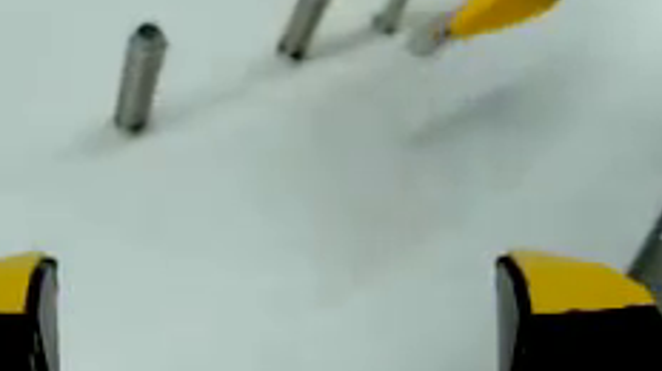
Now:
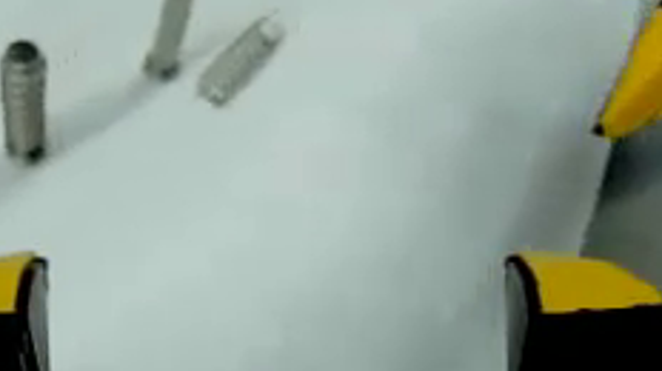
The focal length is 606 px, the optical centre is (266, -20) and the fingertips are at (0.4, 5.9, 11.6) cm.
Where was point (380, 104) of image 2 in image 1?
[479, 104]
